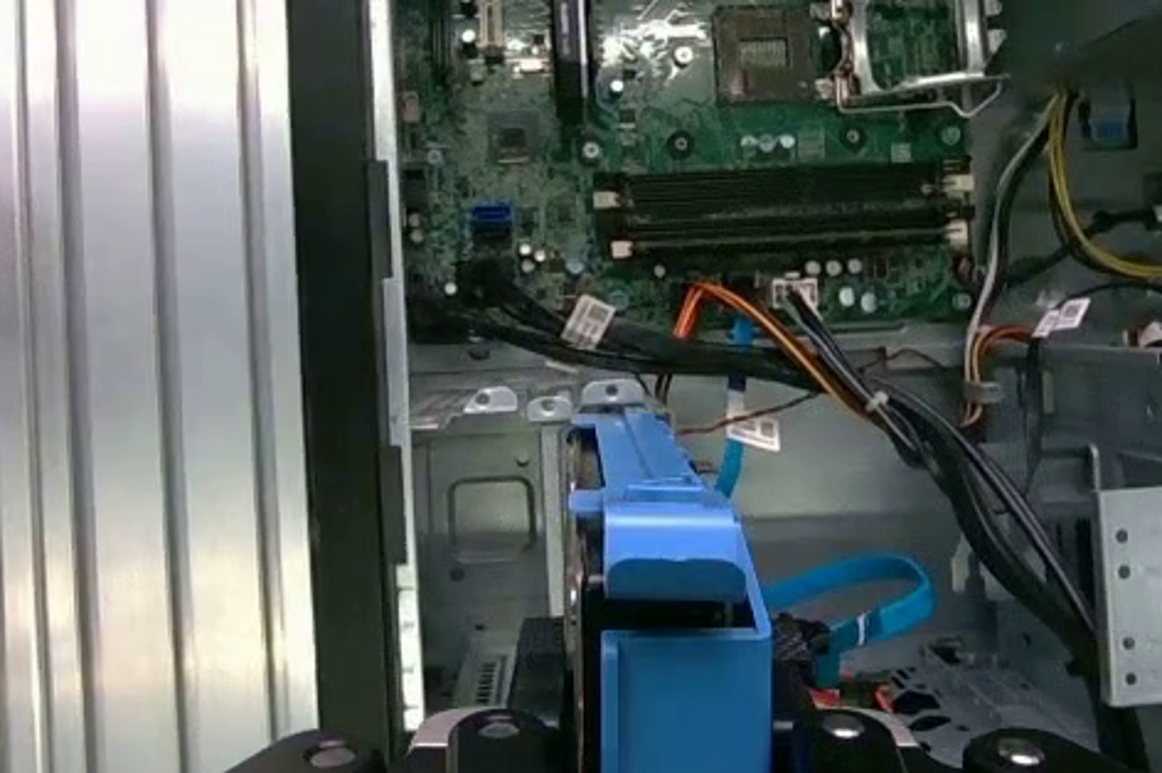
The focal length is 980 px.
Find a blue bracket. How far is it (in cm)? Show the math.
Pixel: (685, 692)
Edge pixels: (600, 639), (770, 624)
Apparent size = √((770 − 600)² + (639 − 624)²) = 171 px
True size ≈ 2.1 cm
Depth = focal length × true size / apparent size = 980 × 2.1 / 171 = 12.0 cm
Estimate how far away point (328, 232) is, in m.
0.256
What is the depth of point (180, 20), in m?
0.434
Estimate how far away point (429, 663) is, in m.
0.419
